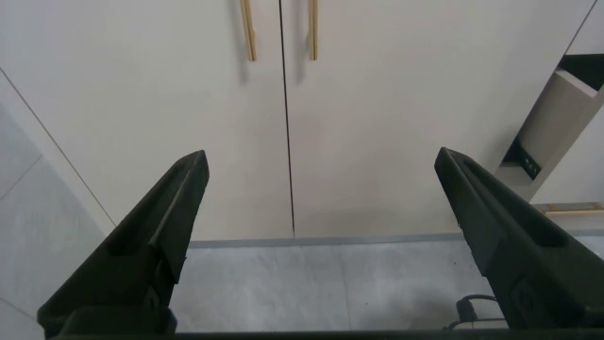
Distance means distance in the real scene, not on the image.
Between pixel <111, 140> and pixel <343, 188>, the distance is 0.390 meters.
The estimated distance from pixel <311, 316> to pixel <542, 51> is 0.612 meters.
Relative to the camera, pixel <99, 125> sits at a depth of 0.460 meters.
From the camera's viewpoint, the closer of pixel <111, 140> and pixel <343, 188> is pixel <111, 140>.
